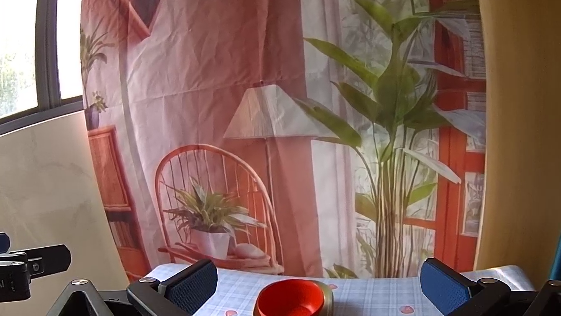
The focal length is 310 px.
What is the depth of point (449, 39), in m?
0.553
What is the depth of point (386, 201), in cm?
70.5
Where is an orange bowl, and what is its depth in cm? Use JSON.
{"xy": [290, 305], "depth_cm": 56.8}
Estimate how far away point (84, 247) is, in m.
1.046
